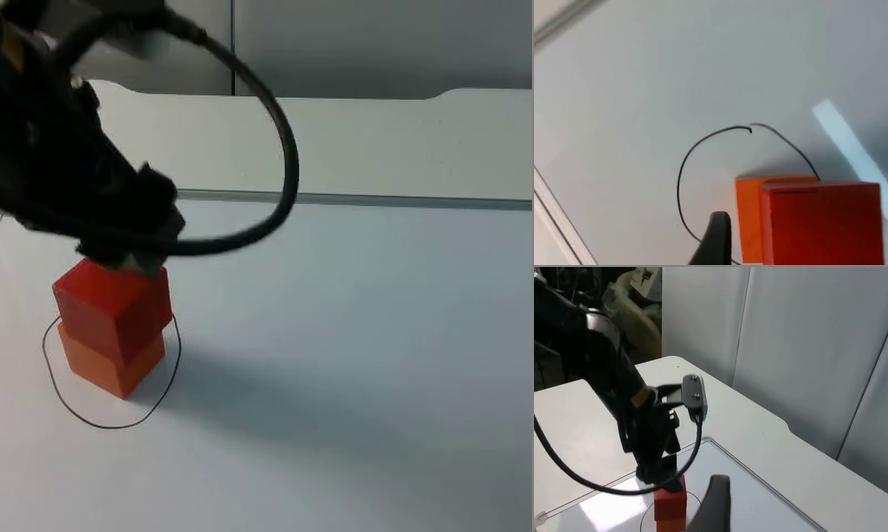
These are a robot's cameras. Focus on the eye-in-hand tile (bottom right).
closer: the red cube at pixel (670,499) or the surface at (623,441) = surface at (623,441)
closest to lens, the surface at (727,454) or the surface at (678,414) = surface at (727,454)
sensor-to-surface at (835,332) distance (centimeters) = 76.5
which farther the surface at (824,323) vs the surface at (680,397) = surface at (824,323)
Euclidean distance the surface at (680,397) to the surface at (835,332) (centimeters) = 48.0
estimated depth of the surface at (820,301) (centimeters) = 76.7
estimated 3D distance, the red cube at pixel (670,499) to the surface at (820,301) (centimeters) = 55.4
